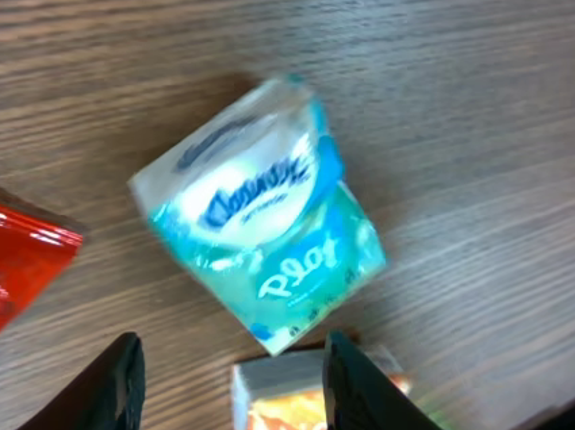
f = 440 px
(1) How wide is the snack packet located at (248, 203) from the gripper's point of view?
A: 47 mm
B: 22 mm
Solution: A: 47 mm
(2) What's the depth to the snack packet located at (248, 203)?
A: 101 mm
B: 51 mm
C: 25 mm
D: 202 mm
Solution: A: 101 mm
